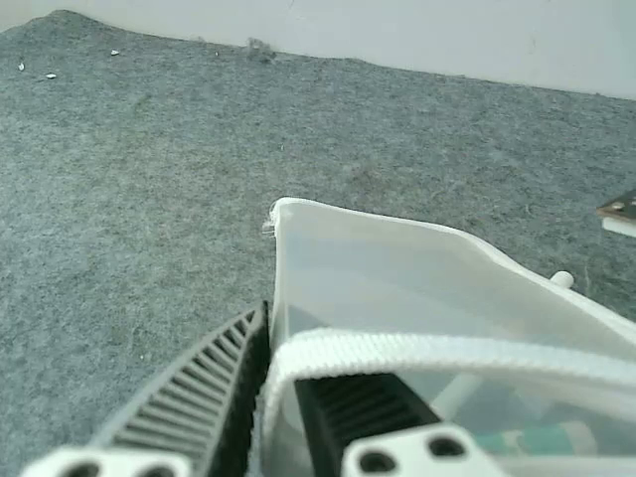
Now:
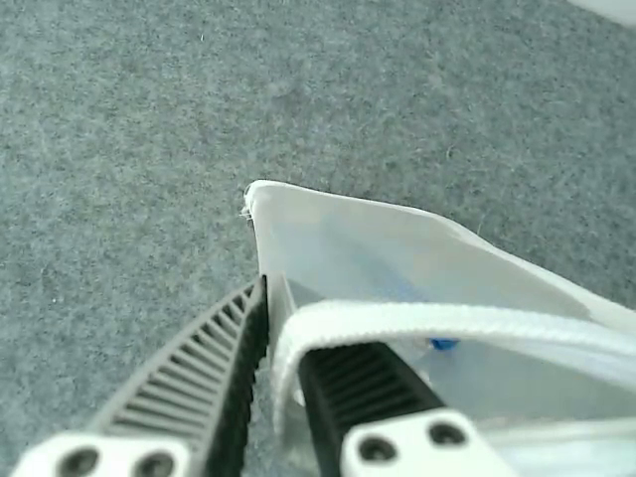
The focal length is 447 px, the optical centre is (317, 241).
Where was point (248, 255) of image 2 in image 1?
hidden
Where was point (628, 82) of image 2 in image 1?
out of view
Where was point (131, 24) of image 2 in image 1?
[224, 144]
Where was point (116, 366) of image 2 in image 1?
hidden
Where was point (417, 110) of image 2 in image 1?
[485, 179]
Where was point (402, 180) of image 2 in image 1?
[487, 234]
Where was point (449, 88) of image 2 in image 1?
[511, 161]
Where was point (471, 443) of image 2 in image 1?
on the gripper
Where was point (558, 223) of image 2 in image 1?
out of view
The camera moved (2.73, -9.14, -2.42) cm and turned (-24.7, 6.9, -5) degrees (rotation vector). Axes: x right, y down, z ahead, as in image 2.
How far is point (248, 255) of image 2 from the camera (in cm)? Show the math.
Same point in image 1: hidden, so can't triangulate
Depth ≈ 29.9 cm
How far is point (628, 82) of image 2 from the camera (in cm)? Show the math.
Same point in image 1: out of view, so can't triangulate
Depth ≈ 39.8 cm
